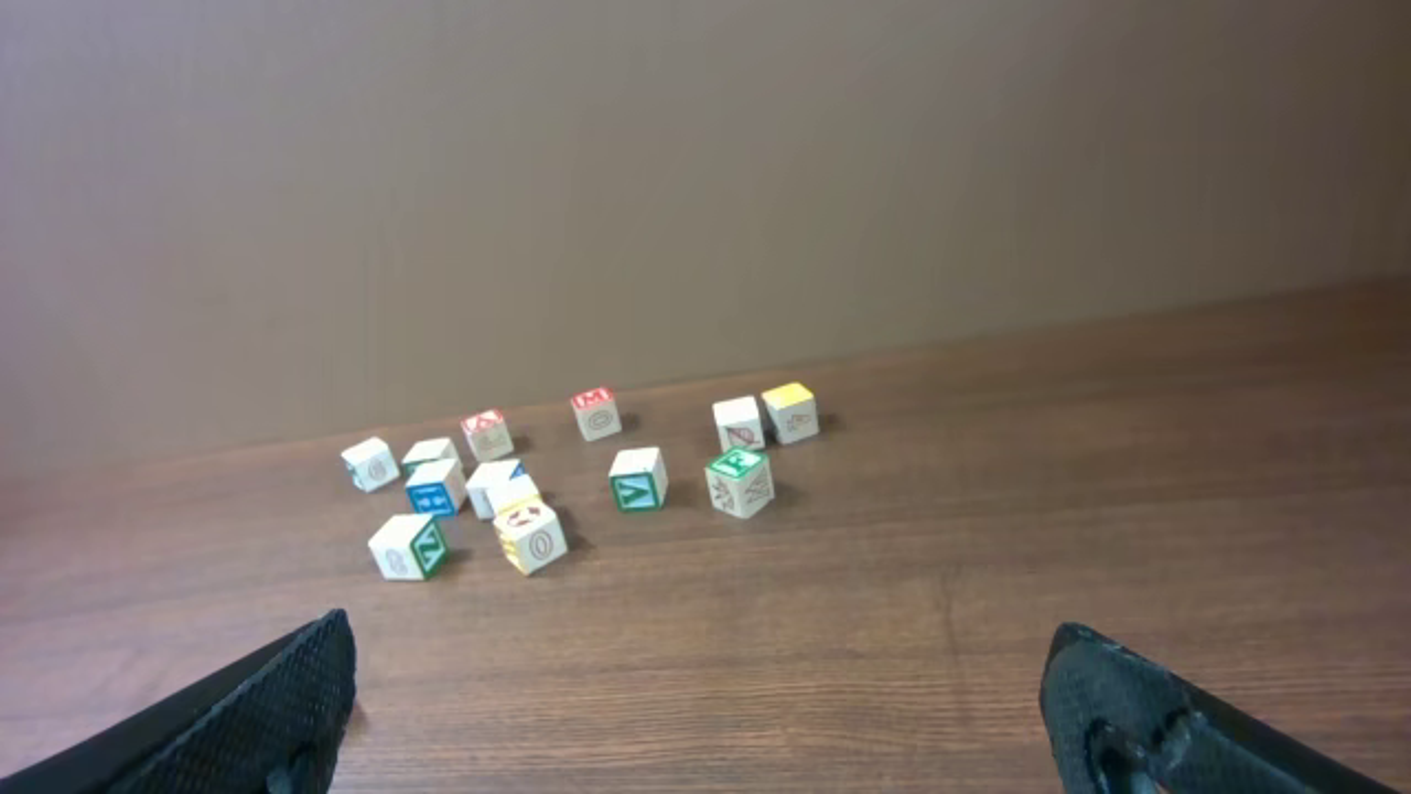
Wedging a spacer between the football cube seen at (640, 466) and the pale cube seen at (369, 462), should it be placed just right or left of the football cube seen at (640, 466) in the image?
left
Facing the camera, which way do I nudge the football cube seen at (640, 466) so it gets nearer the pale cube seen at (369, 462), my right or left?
right
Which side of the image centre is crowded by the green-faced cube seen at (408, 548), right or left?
left
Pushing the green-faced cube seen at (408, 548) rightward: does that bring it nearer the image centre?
yes
